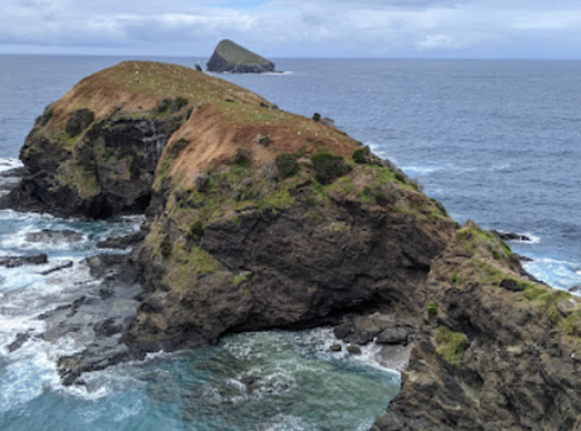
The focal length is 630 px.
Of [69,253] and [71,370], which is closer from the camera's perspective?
[71,370]

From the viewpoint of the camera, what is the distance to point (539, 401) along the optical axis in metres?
32.7

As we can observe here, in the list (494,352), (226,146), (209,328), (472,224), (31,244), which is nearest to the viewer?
(494,352)

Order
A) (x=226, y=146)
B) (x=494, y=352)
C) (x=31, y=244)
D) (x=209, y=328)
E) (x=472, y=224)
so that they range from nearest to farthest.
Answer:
(x=494, y=352)
(x=472, y=224)
(x=209, y=328)
(x=226, y=146)
(x=31, y=244)

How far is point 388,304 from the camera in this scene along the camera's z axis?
57.2 m

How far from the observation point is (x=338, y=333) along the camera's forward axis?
54003 mm

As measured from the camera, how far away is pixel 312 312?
5623 cm

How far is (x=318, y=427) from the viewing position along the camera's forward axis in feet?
138

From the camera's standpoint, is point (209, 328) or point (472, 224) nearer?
point (472, 224)

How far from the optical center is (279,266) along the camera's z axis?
186 ft

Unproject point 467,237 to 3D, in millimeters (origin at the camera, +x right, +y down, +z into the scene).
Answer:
(11576, 1429, 41665)

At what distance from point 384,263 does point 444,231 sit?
6049mm

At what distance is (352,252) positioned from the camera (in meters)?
56.1

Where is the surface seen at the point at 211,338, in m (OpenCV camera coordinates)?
(-6.78, 10.56, 53.56)

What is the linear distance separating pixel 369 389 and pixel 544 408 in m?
15.8

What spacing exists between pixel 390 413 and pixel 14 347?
3220cm

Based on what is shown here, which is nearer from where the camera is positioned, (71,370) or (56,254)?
(71,370)

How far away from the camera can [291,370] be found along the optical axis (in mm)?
48773

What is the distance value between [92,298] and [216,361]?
17.3m

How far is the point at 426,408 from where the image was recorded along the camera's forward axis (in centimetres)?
3885

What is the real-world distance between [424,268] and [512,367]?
860 inches

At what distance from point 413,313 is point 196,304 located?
748 inches

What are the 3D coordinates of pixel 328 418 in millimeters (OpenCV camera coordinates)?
(2591, 13932, 43022)
